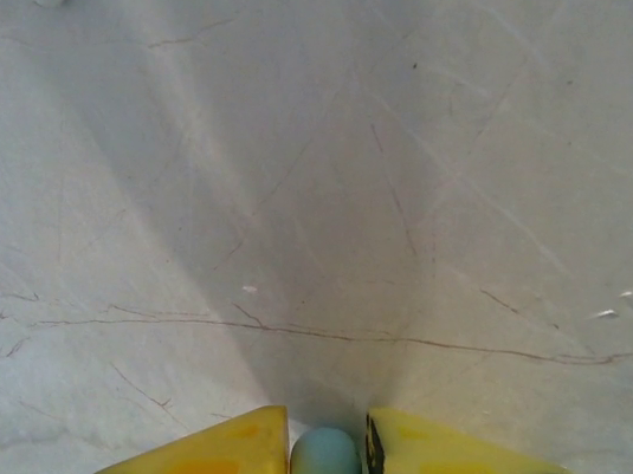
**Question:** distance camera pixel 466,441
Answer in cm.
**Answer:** It's about 7.2 cm away.

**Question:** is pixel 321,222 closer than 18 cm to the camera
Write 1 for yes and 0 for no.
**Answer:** 1

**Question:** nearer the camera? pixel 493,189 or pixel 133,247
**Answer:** Pixel 493,189 is nearer the lens.

